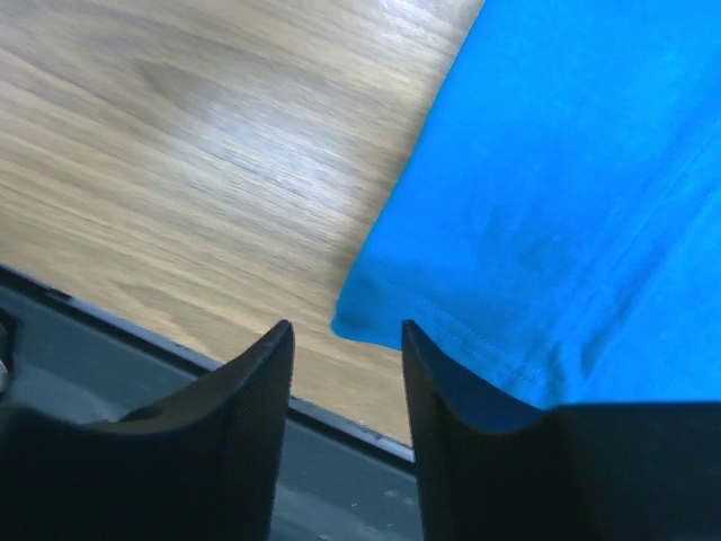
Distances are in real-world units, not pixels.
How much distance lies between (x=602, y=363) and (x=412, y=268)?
85 millimetres

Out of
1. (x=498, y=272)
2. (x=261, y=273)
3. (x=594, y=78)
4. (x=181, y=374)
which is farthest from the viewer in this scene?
(x=181, y=374)

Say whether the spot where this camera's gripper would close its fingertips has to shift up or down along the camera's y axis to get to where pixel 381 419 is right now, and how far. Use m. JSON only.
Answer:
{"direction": "down", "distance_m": 0.049}

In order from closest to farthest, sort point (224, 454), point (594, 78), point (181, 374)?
point (224, 454) < point (594, 78) < point (181, 374)

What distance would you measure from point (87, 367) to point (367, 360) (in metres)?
0.144

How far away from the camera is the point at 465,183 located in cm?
15.6

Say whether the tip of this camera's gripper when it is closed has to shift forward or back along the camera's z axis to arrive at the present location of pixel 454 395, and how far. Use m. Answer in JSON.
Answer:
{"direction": "back", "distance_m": 0.064}

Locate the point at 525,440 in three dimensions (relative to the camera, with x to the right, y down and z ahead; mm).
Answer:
(16, 16, 43)

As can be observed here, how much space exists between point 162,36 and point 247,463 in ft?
0.486

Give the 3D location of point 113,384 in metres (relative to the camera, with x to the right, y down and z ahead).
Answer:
(-0.127, 0.057, 0.222)

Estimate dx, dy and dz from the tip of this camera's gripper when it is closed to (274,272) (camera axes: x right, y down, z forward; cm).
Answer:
(-3.1, -2.0, 3.6)

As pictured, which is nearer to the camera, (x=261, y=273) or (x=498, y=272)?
(x=498, y=272)

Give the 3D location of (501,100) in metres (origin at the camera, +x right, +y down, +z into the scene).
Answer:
(0.046, -0.057, 0.145)

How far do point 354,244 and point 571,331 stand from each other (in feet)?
0.300

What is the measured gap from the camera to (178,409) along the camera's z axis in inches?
3.09

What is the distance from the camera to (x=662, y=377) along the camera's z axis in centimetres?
17.2

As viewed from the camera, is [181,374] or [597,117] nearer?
[597,117]

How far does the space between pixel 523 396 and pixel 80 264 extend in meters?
0.203

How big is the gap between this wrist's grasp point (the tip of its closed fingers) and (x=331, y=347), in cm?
4.9

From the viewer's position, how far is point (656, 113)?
0.140 metres

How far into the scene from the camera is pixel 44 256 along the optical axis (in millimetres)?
199

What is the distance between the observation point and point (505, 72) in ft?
0.466

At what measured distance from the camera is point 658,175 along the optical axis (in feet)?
0.483

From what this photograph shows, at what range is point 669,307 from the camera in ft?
0.535

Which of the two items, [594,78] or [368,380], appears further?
[368,380]

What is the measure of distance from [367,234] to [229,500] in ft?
0.363

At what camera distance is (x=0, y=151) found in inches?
7.20
